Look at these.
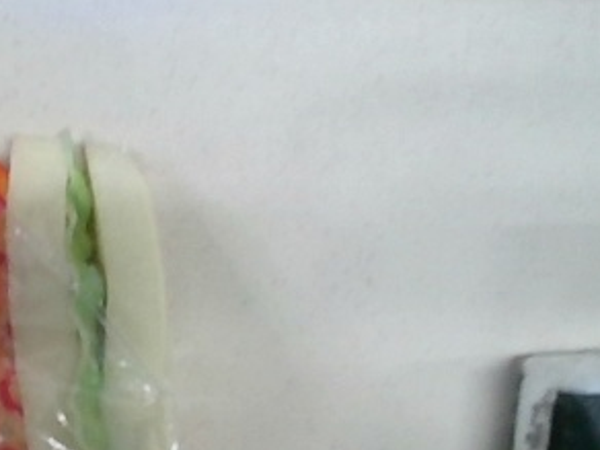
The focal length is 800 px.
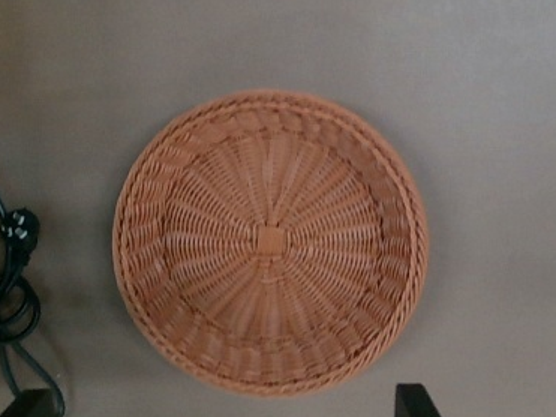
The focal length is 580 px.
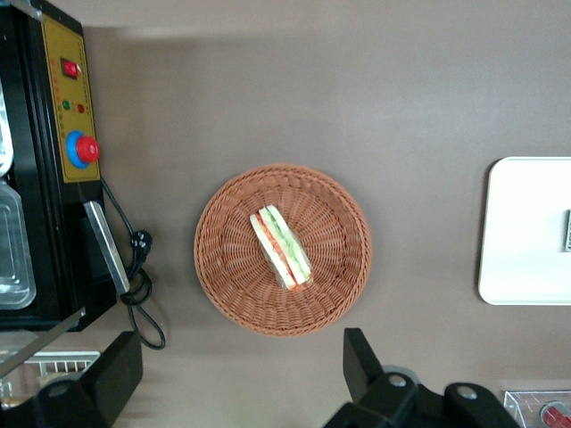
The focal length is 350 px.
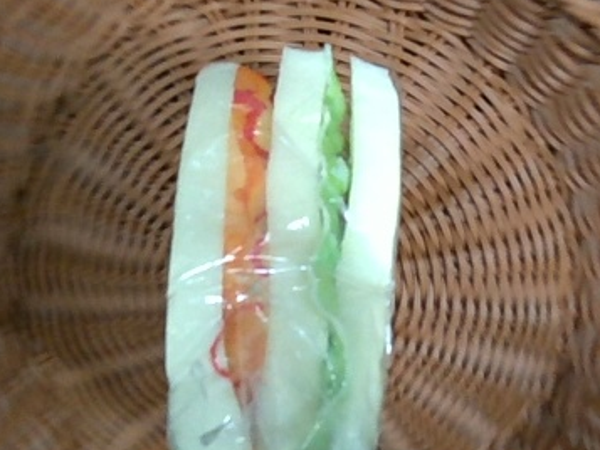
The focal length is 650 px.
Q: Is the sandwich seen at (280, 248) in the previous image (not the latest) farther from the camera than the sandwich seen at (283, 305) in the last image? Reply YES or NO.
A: YES
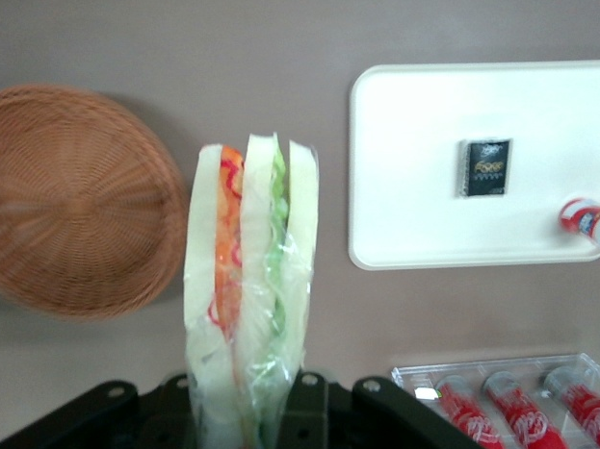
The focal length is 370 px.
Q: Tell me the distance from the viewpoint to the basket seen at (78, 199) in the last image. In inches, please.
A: 19.1 inches
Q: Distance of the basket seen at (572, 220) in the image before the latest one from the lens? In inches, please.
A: 9.3 inches
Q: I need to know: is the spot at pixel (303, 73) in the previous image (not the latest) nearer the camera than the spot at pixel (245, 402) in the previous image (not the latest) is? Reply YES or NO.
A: NO
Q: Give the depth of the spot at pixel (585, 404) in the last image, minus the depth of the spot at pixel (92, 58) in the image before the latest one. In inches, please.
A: 10.8 inches
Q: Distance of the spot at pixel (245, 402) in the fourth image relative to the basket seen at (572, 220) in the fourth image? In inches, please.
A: 6.6 inches
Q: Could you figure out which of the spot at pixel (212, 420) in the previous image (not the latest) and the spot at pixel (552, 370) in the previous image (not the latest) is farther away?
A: The spot at pixel (552, 370) in the previous image (not the latest)
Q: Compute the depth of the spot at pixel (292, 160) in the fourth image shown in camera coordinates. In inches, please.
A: 5.0 inches
